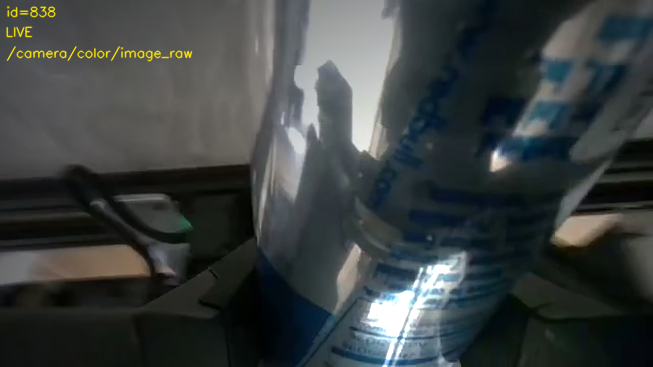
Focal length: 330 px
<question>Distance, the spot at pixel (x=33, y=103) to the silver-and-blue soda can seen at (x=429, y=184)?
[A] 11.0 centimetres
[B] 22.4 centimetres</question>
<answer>B</answer>
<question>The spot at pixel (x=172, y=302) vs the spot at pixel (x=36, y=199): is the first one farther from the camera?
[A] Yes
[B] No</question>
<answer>B</answer>
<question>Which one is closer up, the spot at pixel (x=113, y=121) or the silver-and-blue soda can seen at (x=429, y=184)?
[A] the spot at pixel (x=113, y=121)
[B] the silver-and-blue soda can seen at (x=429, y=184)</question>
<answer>B</answer>
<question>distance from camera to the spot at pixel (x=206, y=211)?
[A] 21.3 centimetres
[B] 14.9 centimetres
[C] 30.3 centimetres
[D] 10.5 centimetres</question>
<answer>A</answer>
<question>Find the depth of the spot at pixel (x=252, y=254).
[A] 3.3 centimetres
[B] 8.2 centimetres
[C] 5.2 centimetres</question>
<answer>B</answer>
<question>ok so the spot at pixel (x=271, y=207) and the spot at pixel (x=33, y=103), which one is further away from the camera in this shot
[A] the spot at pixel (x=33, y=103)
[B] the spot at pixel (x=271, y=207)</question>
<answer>A</answer>
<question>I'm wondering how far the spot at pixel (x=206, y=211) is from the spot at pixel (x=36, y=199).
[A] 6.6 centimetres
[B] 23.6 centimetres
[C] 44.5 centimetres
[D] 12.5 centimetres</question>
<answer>D</answer>
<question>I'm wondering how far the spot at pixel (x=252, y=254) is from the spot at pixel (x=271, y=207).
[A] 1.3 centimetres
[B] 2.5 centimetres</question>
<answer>B</answer>
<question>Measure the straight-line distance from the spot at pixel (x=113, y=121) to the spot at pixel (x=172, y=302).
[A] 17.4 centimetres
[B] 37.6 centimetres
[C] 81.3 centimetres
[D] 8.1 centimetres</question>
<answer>A</answer>
